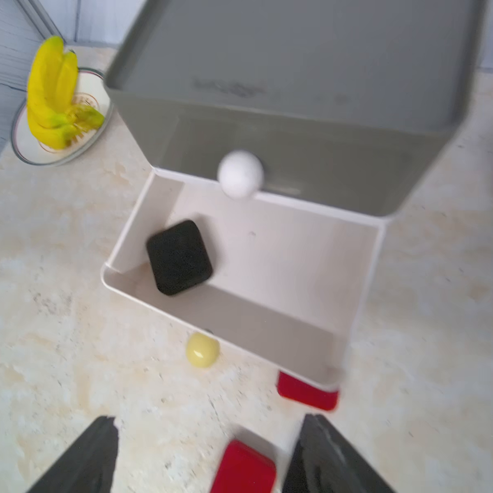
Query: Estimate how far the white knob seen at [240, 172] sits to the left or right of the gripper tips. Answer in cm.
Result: right by 1.7 cm
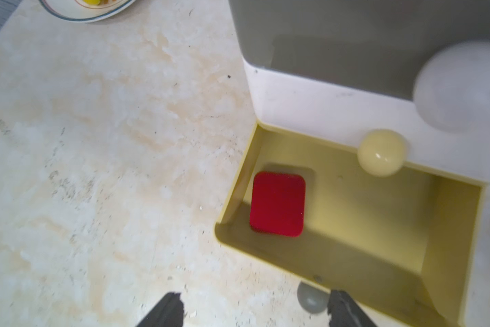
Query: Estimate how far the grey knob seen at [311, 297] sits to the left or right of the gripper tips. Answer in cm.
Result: right by 4.6 cm
